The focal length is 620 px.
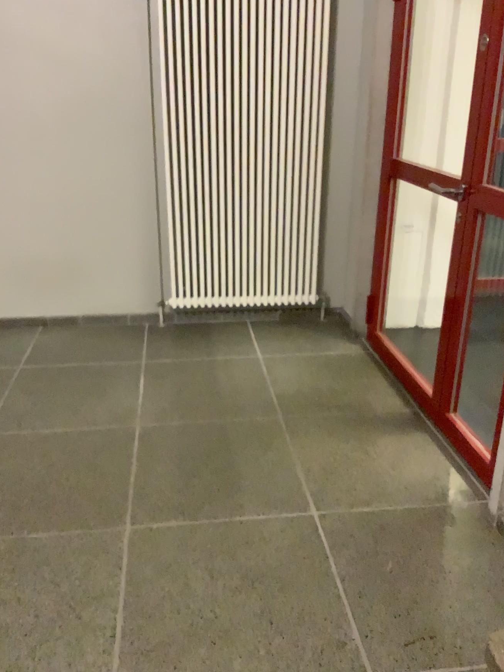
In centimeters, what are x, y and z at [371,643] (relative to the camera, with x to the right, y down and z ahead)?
(34, 86, 174)

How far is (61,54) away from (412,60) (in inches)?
76.9

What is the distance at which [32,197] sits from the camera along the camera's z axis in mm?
3759

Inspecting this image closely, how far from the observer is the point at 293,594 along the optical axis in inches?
75.3

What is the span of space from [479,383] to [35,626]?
248 cm

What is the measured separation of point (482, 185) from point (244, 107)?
1.67 m

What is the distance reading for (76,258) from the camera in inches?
155

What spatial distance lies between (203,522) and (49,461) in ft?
2.51

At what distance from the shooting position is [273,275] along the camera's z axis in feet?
13.2

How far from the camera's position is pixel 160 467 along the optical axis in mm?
2555

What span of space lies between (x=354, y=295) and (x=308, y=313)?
33 cm

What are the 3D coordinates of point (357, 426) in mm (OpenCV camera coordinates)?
(489, 419, 2881)

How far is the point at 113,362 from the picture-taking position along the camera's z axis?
3.52 metres

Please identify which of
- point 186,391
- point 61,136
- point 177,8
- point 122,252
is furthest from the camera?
point 122,252

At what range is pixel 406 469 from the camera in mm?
2550

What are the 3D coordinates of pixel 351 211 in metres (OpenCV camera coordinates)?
(0.64, -0.80, 3.99)

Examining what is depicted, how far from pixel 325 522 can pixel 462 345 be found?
3.43 ft

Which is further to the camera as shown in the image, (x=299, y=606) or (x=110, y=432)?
(x=110, y=432)

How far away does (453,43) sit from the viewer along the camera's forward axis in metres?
3.41

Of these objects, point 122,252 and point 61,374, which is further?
point 122,252

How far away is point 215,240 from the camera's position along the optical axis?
3892mm

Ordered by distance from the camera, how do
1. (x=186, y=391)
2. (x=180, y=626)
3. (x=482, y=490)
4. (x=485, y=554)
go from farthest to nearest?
(x=186, y=391)
(x=482, y=490)
(x=485, y=554)
(x=180, y=626)

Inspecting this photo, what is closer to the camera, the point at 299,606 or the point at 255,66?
the point at 299,606
